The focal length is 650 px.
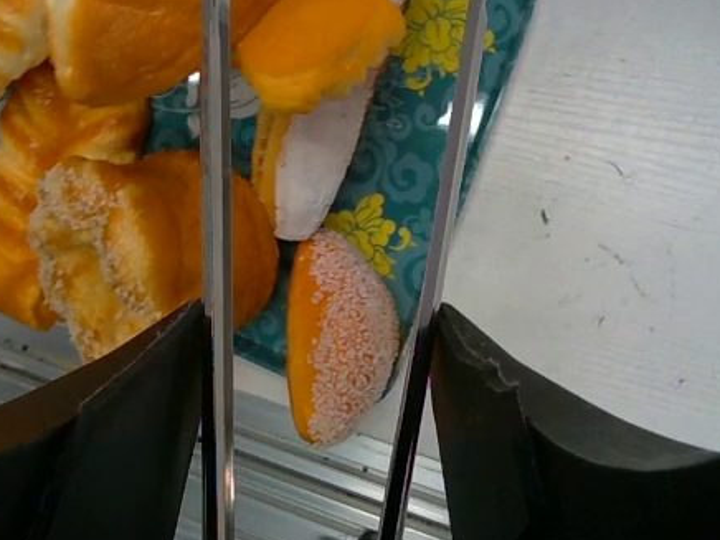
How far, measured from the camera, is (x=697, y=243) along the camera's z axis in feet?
1.12

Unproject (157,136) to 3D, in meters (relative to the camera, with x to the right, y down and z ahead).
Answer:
(-0.131, -0.087, 0.414)

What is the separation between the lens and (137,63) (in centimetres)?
25.5

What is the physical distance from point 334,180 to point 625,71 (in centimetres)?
16.9

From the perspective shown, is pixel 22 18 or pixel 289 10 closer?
pixel 289 10

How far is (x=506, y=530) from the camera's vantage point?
0.264 feet

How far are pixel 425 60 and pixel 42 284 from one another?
9.97 inches

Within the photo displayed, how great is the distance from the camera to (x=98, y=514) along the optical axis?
3.20 inches

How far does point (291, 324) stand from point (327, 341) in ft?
0.08

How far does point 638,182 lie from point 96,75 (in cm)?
27.5

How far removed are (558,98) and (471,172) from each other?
0.205 ft

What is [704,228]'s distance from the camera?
341 millimetres

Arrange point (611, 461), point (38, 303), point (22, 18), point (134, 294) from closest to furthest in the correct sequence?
point (611, 461) → point (134, 294) → point (22, 18) → point (38, 303)

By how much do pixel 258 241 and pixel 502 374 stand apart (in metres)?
0.26

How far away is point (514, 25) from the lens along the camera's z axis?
1.165ft

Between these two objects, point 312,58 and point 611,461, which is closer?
point 611,461

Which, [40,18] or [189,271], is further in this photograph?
[40,18]

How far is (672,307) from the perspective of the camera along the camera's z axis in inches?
13.71

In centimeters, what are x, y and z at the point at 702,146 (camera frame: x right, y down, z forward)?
(18.0, -6.5, 33.9)

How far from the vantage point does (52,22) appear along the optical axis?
10.23 inches

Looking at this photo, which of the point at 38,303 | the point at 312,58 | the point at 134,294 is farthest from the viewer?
the point at 38,303

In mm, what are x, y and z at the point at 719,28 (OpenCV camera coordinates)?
(187, -126, 332)

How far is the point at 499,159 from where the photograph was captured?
36.6 cm
